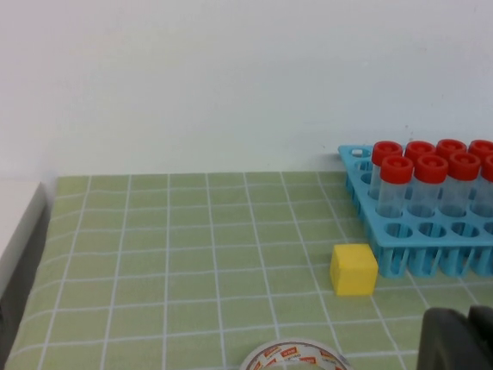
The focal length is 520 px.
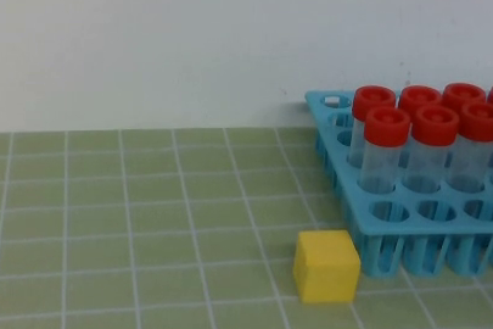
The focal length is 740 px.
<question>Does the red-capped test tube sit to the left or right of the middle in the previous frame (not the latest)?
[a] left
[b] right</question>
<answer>b</answer>
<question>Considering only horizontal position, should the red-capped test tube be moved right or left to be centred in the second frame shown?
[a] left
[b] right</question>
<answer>a</answer>
